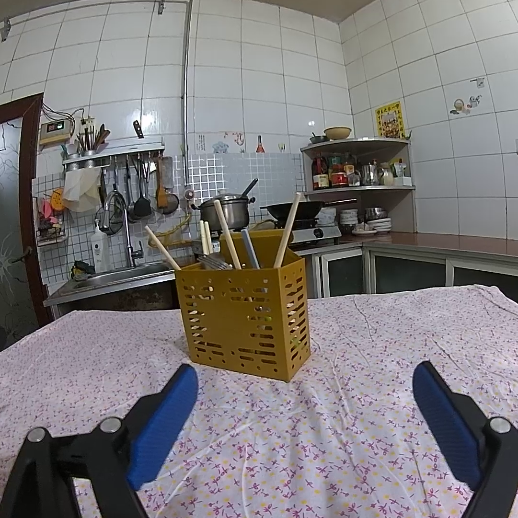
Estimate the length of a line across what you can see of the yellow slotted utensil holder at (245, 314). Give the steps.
Physical size ≈ 18.6 cm
Edge pixels: (238, 233), (247, 373)
Size in the image = sqrt((247 - 238)^2 + (373 - 233)^2) = 140 px
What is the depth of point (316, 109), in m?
1.98
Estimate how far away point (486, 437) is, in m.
0.06
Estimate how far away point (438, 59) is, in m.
1.38
